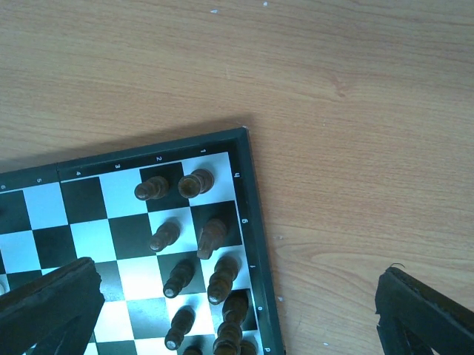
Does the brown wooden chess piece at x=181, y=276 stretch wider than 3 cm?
No.

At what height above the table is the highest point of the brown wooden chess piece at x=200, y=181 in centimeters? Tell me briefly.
It reaches 5 cm.

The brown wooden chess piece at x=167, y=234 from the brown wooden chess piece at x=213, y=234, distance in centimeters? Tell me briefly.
~4 cm

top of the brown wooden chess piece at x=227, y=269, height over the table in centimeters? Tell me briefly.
It reaches 6 cm.

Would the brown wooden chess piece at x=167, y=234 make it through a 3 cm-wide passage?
Yes.

